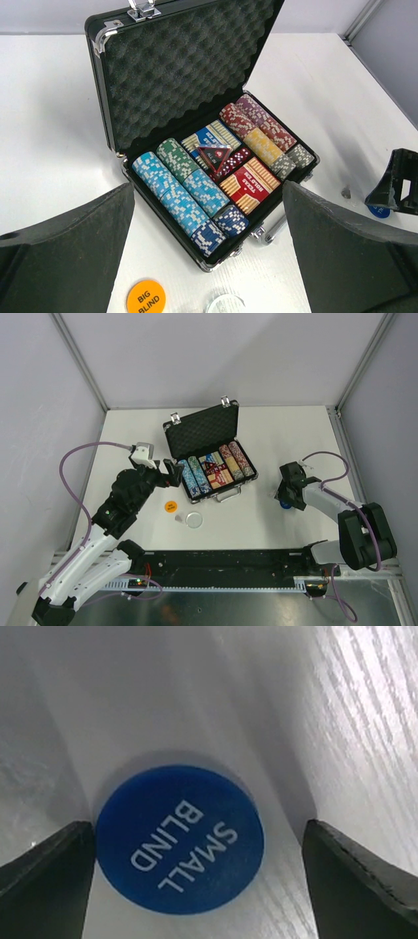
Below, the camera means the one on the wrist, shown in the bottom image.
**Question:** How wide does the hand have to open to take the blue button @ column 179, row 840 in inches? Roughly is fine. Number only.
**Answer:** 2

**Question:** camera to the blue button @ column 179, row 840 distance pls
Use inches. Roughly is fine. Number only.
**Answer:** 6

